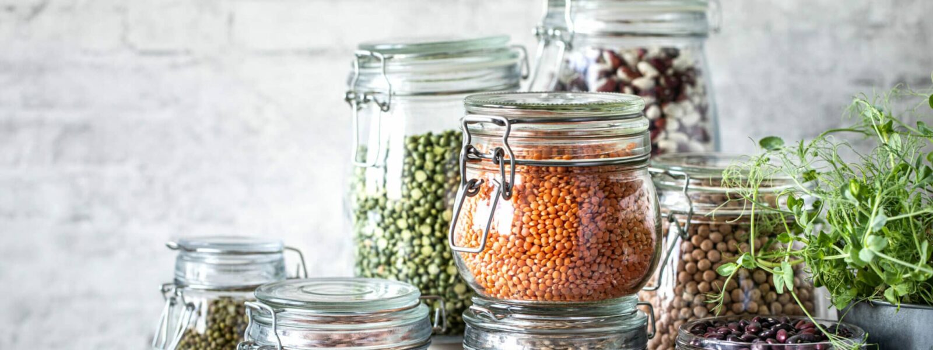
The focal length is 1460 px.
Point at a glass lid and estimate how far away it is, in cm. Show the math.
Pixel: (340, 294)
Edges: (256, 294), (420, 296)
Apparent size = √((420 - 256)² + (296 - 294)²) = 164 px
Actual size ≈ 8.9 cm
Distance = focal length · actual size / apparent size = 1460 · 8.9 / 164 = 79.2 cm
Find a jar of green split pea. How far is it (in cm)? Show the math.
Pixel: (415, 156)
Edges: (432, 38), (435, 340)
Apparent size = √((435 - 432)² + (340 - 38)²) = 302 px
Actual size ≈ 18.3 cm
Distance = focal length · actual size / apparent size = 1460 · 18.3 / 302 = 88.5 cm
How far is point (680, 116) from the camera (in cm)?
92.8
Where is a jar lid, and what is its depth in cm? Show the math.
Pixel: (559, 128)
Edges: (462, 121), (646, 132)
Apparent size = √((646 - 462)² + (132 - 121)²) = 184 px
Actual size ≈ 9.5 cm
Distance = focal length · actual size / apparent size = 1460 · 9.5 / 184 = 75.4 cm
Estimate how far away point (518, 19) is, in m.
1.135
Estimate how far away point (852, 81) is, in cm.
109.4
